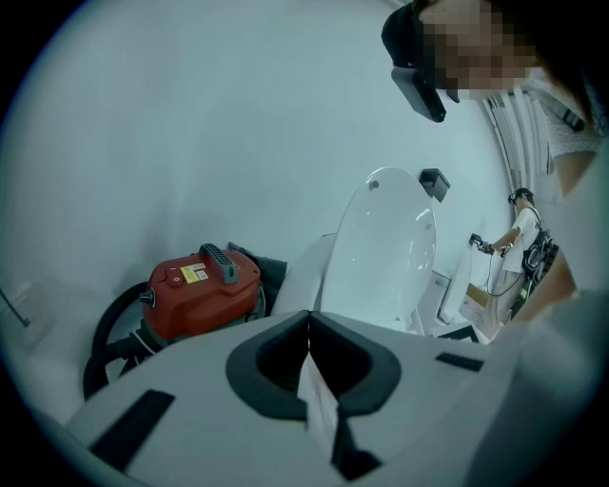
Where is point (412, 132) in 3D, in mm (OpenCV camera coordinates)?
(562, -582, 538)

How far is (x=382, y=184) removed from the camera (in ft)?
0.900

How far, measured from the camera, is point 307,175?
1.771 ft

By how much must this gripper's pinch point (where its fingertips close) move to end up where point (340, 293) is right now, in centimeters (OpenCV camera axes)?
(6.2, 4.9, 16.7)

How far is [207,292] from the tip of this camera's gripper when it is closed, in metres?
0.249

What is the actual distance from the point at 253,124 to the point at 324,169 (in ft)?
1.090

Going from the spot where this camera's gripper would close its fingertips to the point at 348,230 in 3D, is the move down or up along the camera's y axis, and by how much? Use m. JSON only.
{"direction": "up", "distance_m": 0.076}

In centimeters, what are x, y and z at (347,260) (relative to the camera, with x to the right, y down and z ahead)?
(8.1, 3.3, 26.9)

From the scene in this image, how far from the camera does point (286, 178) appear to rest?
0.530 meters

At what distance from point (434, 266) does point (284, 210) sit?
89.4cm

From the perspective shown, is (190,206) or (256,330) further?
(190,206)

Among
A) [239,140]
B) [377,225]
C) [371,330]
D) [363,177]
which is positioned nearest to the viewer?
[371,330]

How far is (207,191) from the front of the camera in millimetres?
485

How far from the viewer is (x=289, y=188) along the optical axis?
0.544 meters

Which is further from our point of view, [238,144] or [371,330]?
[238,144]

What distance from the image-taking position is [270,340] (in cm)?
6.4

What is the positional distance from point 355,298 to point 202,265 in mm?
369

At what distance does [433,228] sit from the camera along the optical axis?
0.351 metres

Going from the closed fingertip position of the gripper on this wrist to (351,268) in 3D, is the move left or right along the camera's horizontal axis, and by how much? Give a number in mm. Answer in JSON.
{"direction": "right", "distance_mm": 84}

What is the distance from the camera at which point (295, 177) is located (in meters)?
0.535

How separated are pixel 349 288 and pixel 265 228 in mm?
412

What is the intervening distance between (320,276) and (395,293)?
25.3 cm

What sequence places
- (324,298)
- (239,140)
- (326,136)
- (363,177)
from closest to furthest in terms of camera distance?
(324,298), (239,140), (326,136), (363,177)

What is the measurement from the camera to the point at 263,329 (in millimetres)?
75

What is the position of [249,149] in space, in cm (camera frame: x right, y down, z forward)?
(-21.1, -35.4, 46.9)

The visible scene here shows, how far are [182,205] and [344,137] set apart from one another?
729mm
